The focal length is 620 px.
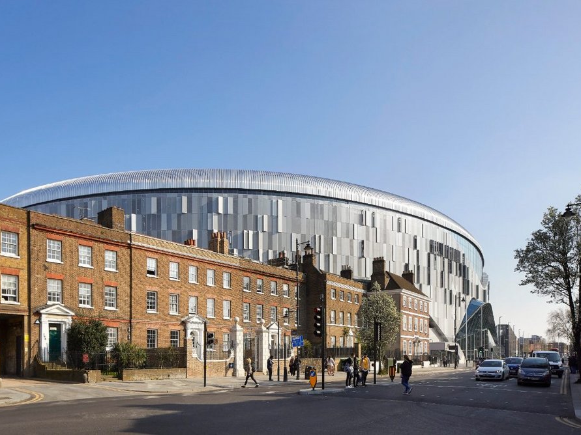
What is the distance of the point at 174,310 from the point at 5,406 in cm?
2535

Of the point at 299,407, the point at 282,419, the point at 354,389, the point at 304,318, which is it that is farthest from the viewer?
the point at 304,318

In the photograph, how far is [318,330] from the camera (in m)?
32.9

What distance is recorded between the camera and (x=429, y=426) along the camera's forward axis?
17363mm

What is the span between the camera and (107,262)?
145ft

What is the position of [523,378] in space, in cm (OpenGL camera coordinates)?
(1429, -985, -3783)

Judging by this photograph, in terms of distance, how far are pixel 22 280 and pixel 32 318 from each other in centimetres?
248

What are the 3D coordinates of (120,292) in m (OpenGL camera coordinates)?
(-12.26, -5.40, -44.64)

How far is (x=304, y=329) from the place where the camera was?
2734 inches

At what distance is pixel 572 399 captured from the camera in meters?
28.2

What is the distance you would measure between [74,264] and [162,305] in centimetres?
884

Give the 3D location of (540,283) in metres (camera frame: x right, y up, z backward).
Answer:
(18.00, -4.76, -44.43)

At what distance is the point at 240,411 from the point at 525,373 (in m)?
23.4

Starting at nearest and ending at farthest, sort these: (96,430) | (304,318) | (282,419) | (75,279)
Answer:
(96,430)
(282,419)
(75,279)
(304,318)

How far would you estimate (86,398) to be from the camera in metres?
27.4

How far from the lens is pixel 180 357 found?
42866 millimetres

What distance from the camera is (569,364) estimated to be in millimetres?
65406

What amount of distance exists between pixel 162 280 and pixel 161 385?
14.3 m

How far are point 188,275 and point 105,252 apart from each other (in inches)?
344

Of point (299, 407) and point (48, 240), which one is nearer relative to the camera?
point (299, 407)

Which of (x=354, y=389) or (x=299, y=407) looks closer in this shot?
(x=299, y=407)

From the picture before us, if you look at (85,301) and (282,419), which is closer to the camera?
(282,419)

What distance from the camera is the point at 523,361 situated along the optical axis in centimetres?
3998
